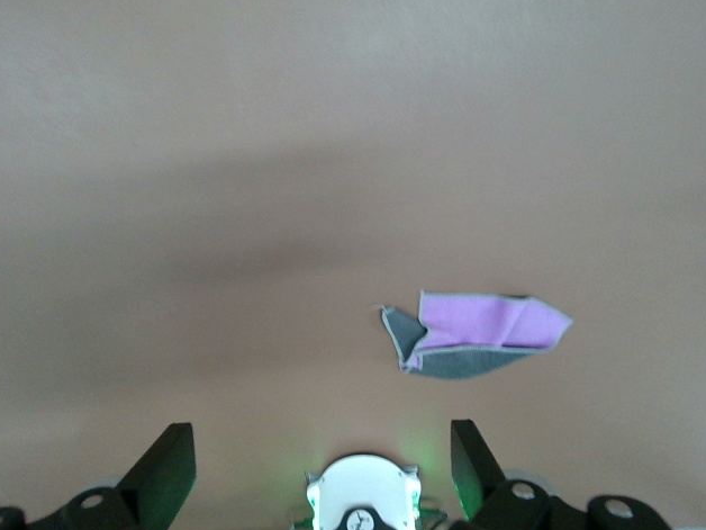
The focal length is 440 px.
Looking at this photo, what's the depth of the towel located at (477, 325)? 0.616 m.
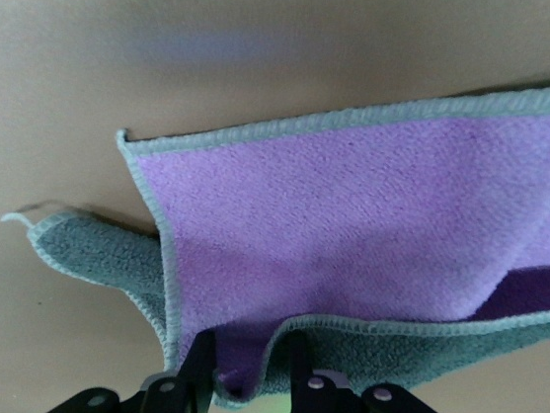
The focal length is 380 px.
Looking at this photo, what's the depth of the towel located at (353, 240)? 0.130 m.
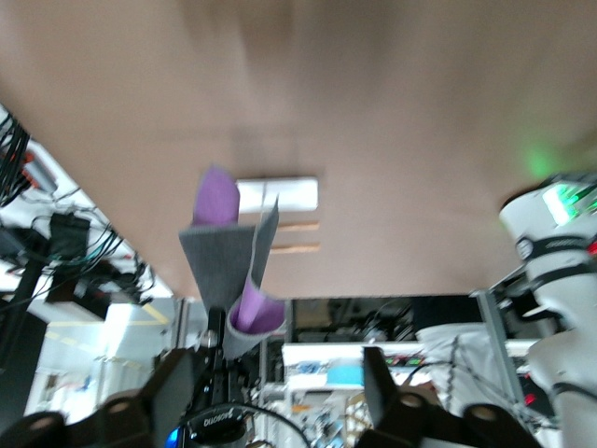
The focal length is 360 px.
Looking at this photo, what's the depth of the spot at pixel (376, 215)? 0.858 m.
